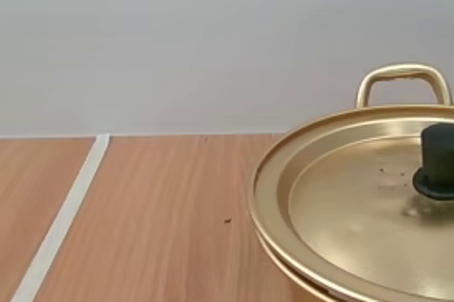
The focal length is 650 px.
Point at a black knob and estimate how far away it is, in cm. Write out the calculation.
Position in the image: (444, 160)
Edges: (445, 123), (445, 199)
Size in pixels = 199 - 123 = 76 px
Actual size ≈ 3.3 cm
Distance = focal length × actual size / size in pixels = 650 × 3.3 / 76 = 28.2 cm
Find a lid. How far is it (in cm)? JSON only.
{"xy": [391, 213], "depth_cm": 26.8}
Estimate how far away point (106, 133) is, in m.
0.506
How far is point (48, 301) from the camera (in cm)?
34.1
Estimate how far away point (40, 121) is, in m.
0.501
